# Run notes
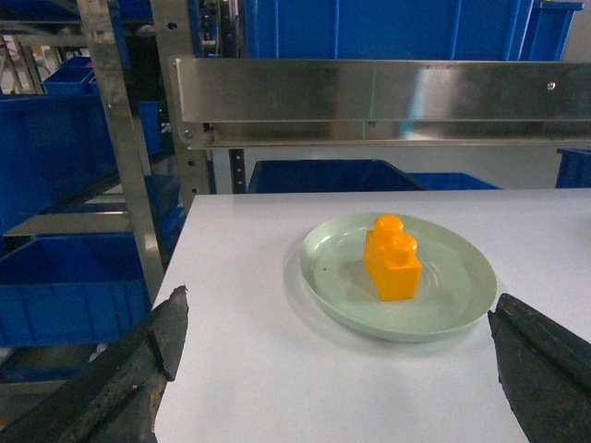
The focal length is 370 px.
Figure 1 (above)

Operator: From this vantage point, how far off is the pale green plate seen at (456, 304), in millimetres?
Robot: In camera coordinates, the pale green plate seen at (456, 304) has a depth of 331 millimeters.
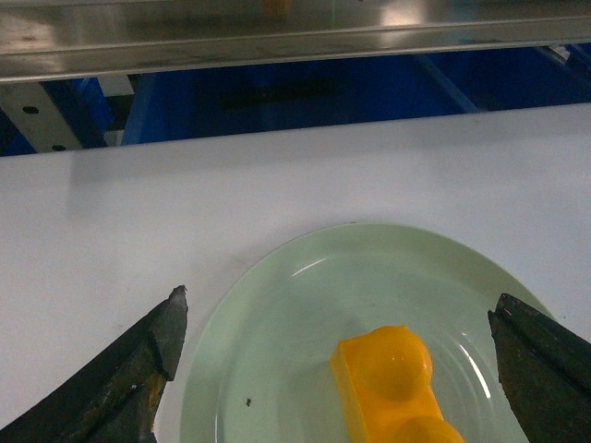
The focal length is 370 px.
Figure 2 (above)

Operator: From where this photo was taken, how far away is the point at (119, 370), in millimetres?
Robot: Along the camera's viewing axis, the point at (119, 370) is 72 millimeters out.
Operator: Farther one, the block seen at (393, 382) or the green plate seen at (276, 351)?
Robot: Between the block seen at (393, 382) and the green plate seen at (276, 351), the more distant from the lens is the green plate.
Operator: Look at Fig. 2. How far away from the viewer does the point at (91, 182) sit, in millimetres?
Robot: From where the picture was taken, the point at (91, 182) is about 248 millimeters away.
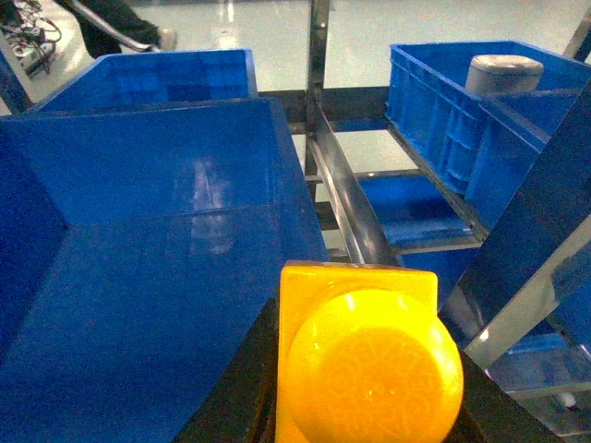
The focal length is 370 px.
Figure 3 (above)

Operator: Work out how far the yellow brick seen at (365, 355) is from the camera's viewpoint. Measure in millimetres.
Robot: The z-distance from the camera to the yellow brick seen at (365, 355) is 61 millimeters.
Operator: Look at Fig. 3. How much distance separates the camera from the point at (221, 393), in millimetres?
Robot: From the lens, the point at (221, 393) is about 65 millimeters away.
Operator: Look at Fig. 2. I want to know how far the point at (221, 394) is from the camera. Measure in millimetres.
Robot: Seen from the camera, the point at (221, 394) lies at a depth of 172 millimeters.
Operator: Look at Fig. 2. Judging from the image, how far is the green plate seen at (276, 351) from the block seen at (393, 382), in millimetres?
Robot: The direct distance between the green plate seen at (276, 351) and the block seen at (393, 382) works out to 72 millimeters.
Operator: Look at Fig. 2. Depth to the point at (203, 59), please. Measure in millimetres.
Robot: The point at (203, 59) is at a depth of 200 millimeters.
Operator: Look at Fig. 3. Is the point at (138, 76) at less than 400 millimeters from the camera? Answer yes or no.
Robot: No.
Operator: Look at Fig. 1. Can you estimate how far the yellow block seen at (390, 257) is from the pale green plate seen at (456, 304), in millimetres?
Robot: A string stretched from the pale green plate seen at (456, 304) to the yellow block seen at (390, 257) would measure 75 millimeters.
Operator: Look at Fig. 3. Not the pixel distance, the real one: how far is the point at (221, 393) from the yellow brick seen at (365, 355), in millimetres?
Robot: As the crow flies, the point at (221, 393) to the yellow brick seen at (365, 355) is 26 millimeters.
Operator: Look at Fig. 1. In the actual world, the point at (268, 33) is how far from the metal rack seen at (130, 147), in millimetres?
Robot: In the real scene, the point at (268, 33) and the metal rack seen at (130, 147) are separated by 270 millimeters, point to point.
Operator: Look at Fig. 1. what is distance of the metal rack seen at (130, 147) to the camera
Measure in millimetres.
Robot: By my estimate, the metal rack seen at (130, 147) is 544 millimeters from the camera.
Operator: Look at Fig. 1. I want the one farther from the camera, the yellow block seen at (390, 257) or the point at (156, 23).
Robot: Seen from the camera, of the yellow block seen at (390, 257) and the point at (156, 23) the further one is the point at (156, 23).
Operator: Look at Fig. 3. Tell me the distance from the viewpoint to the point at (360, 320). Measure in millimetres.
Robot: The point at (360, 320) sits 63 millimeters from the camera.
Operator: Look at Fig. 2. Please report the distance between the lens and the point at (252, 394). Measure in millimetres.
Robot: The camera sees the point at (252, 394) at a depth of 174 millimeters.
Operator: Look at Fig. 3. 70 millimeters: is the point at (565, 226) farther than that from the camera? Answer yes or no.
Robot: Yes.
